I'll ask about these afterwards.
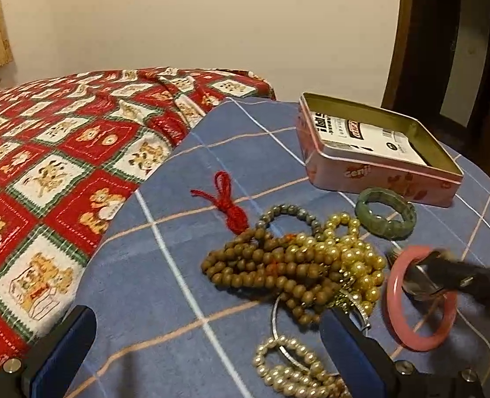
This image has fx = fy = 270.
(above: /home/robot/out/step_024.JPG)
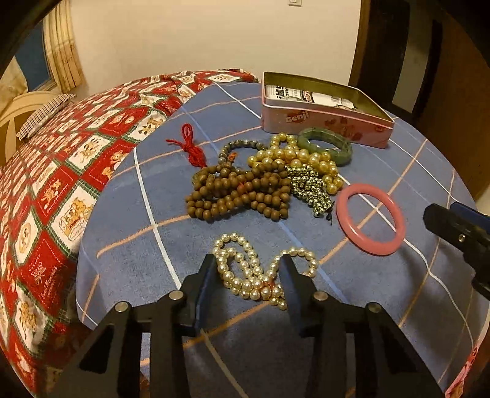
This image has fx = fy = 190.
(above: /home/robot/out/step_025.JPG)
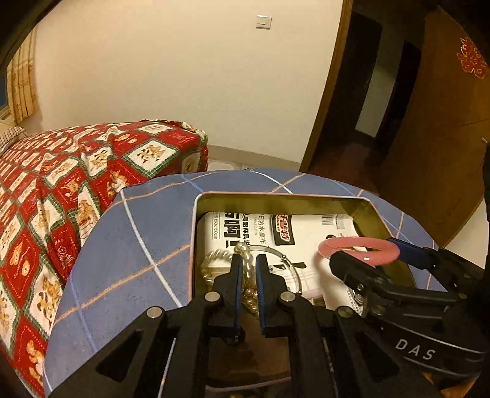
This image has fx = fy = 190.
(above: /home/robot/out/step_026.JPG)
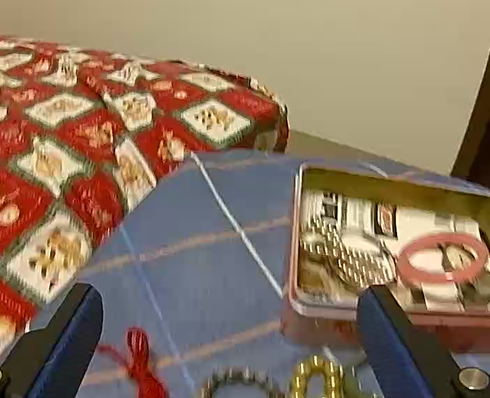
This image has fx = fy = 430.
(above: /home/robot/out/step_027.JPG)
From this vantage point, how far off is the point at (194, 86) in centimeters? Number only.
61.8
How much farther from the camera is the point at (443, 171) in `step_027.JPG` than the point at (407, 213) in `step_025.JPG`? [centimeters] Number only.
132.9
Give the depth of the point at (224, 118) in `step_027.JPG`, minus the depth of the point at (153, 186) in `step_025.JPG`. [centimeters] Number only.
38.3
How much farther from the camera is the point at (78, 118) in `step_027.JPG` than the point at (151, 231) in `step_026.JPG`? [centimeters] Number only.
30.9
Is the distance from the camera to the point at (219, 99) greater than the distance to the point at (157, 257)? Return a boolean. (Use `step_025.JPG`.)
true
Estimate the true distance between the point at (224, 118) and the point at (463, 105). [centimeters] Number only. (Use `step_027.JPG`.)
112.0
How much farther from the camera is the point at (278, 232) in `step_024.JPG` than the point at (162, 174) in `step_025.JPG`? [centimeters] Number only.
4.5
